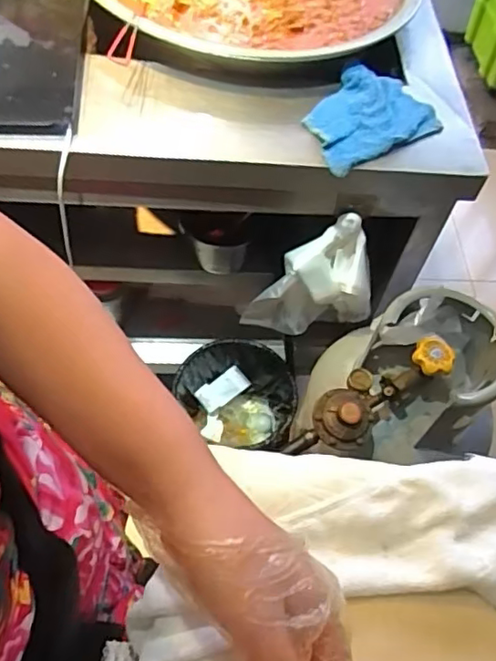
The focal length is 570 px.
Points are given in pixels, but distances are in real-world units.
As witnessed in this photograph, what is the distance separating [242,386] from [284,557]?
100.7 centimetres

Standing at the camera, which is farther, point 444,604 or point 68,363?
point 444,604

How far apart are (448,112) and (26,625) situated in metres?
0.833

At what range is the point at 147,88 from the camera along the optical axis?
32.96 inches

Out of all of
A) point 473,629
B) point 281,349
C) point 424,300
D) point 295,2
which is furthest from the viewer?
point 281,349

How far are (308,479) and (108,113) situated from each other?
0.614 meters

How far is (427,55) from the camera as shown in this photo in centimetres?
94.5

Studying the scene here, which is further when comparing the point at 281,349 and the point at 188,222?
the point at 281,349

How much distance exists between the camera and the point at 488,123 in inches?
81.59

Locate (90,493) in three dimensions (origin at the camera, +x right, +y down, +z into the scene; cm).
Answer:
(-12.1, 12.7, 45.7)

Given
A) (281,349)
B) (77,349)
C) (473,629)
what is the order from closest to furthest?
(77,349) < (473,629) < (281,349)

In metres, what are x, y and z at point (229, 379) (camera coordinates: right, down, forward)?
(-0.039, 0.108, 1.271)

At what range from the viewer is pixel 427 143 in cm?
82.7

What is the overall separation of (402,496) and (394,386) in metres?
0.397

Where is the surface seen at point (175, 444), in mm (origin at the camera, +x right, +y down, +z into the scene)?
(-36, 58, 298)

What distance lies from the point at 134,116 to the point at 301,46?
27.4 cm

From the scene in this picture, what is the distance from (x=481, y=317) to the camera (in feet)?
2.722

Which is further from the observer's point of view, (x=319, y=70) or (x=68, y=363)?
(x=319, y=70)

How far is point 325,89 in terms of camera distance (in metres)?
0.873

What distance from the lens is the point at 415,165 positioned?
79.3 cm

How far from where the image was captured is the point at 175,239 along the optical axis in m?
1.112

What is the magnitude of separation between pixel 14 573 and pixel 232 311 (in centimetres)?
102.5

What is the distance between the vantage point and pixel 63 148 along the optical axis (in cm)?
75.5
